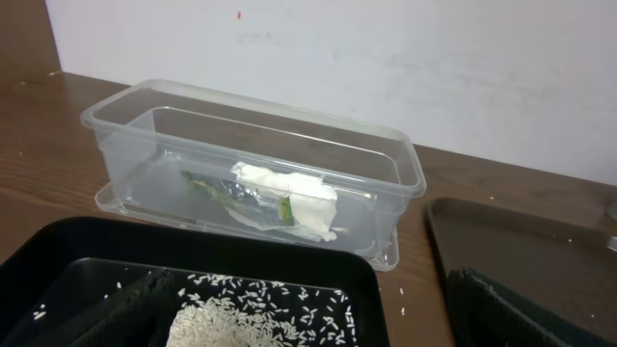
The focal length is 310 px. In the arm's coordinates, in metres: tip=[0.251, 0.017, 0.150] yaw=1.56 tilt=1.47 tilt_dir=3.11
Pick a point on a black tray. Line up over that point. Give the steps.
Black tray: pixel (87, 253)
Where the gripper would land: below the picture
Offset right in the picture: about -0.165 m
Offset up in the picture: about 0.127 m
Picture right, in the arm's axes = (cos(yaw), sin(yaw)) = (cos(1.56), sin(1.56)) = (0.011, 1.000)
Picture up, in the arm's axes = (-sin(yaw), cos(yaw)) = (-1.000, 0.011)
Move = offset right * picture right + offset up * picture up = -0.165 * (0.011, 1.000) + 0.127 * (-1.000, 0.011) = (-0.129, -0.164) m
Target = tip + move = (0.251, 0.017) + (-0.129, -0.164) = (0.122, -0.147) m
Distance to move = sqrt((-0.129)^2 + (-0.164)^2) = 0.209 m
Lined up already (within 0.02 m)? 0.209 >= 0.02, so no
